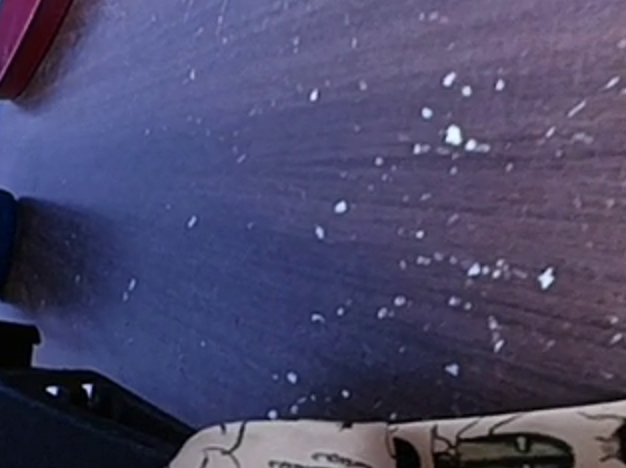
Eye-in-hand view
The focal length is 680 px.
(1) The spot at x=399, y=293 closer than 10 inches to the lens? Write 1 for yes and 0 for no.
Solution: 1
(2) The spot at x=197, y=135 closer than 4 inches to the lens? Write 1 for yes and 0 for no.
Solution: 0
(3) The spot at x=1, y=379 closer than 8.8 inches to the lens? Write 1 for yes and 0 for no.
Solution: 1
(4) The spot at x=597, y=253 closer than 9 inches to the lens? Write 1 for yes and 0 for no.
Solution: 1
(5) The spot at x=379, y=285 closer than 20 inches to the lens? Write 1 for yes and 0 for no.
Solution: 1
(6) The spot at x=211, y=345 closer than 5 inches to the lens? Write 1 for yes and 0 for no.
Solution: 0
